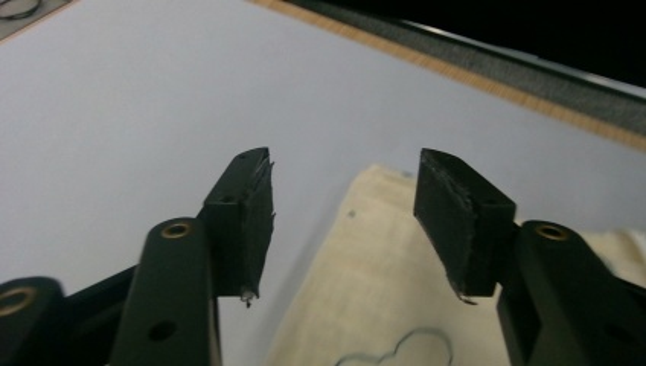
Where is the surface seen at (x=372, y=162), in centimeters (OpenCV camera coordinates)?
(2.8, -1.2, 18.5)

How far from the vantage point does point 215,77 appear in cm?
21.6

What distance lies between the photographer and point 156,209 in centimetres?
16.4

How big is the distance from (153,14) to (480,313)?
0.963ft

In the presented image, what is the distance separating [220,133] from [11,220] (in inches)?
4.22

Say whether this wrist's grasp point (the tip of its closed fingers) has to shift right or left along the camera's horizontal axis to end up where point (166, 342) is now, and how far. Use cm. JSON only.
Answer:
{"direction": "left", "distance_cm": 3.2}

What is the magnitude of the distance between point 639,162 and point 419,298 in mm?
162

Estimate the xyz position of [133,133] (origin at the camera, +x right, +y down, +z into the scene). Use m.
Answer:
(-0.109, -0.029, 0.189)

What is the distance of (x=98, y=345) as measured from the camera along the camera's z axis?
0.205 ft

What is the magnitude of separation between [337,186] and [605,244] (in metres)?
0.135

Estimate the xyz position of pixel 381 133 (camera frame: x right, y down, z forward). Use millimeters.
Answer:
(35, -30, 197)

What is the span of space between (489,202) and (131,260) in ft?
0.491

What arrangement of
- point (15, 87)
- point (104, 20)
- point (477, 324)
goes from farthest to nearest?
1. point (104, 20)
2. point (15, 87)
3. point (477, 324)

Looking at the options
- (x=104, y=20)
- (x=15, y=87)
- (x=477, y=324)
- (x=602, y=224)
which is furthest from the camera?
(x=104, y=20)

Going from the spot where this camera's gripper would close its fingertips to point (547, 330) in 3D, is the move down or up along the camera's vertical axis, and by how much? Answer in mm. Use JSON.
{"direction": "down", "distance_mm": 23}

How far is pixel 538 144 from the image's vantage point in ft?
0.654

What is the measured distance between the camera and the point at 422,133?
0.199m

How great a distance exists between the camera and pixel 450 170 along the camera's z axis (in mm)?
91

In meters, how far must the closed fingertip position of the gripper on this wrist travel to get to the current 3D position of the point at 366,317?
0.064

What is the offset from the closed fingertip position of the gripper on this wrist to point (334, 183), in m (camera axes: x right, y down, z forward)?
(-0.004, -0.002, 0.065)

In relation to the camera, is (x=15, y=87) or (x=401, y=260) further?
(x=15, y=87)

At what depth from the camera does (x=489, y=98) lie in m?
0.219

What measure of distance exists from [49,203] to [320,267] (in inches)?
5.48

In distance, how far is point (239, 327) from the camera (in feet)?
0.451

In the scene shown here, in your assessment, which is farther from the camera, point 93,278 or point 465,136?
point 465,136

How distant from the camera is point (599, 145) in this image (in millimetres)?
200

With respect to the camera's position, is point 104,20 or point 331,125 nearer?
point 331,125
